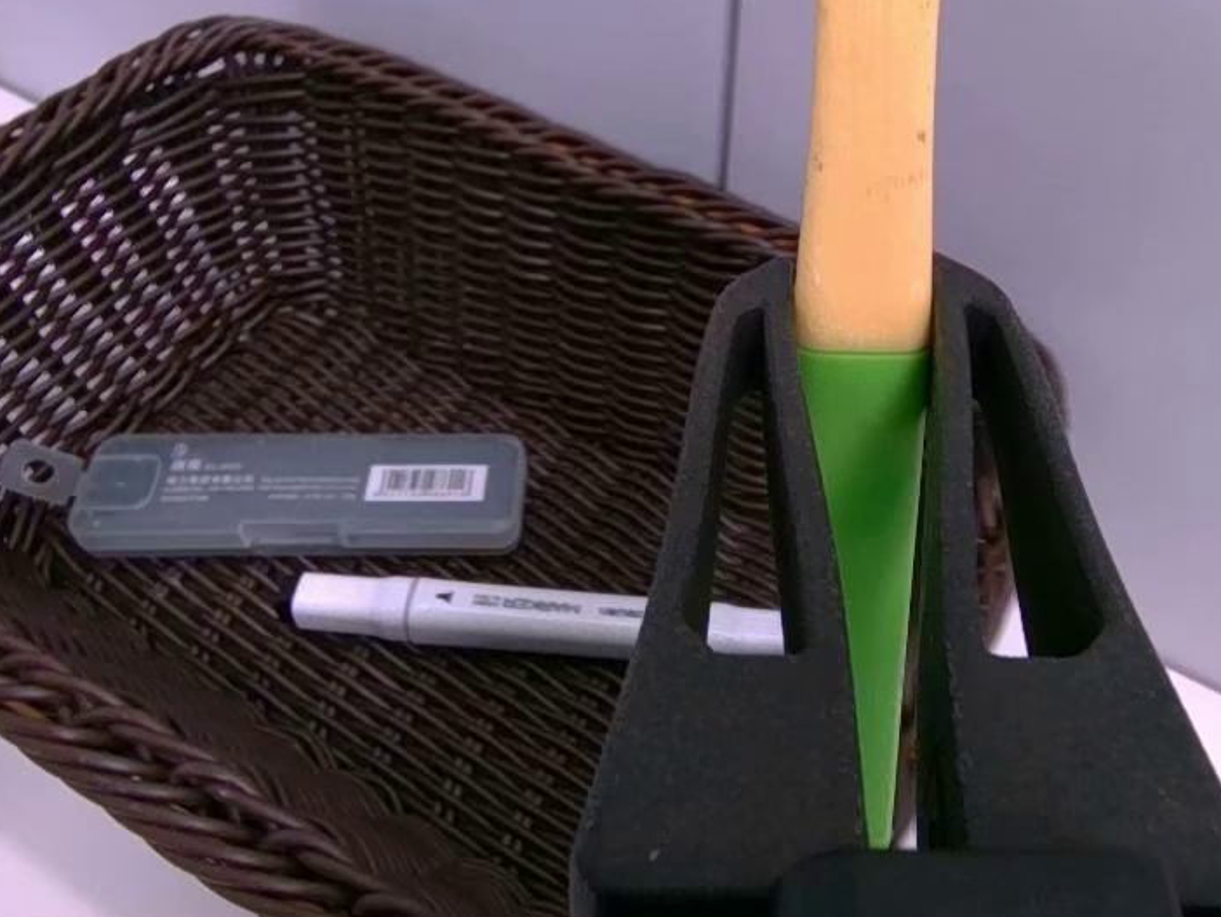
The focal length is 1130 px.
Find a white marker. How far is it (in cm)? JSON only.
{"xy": [498, 616], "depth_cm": 31.1}
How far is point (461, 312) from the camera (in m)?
0.370
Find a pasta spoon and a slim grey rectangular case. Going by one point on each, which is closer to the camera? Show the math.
Pasta spoon: at (868, 153), depth: about 9.9 cm
Slim grey rectangular case: at (298, 493), depth: about 32.5 cm
Compare the depths: 9.9 < 32.5
Closer to the camera: pasta spoon
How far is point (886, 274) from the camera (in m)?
0.102
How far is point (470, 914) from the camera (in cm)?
21.7
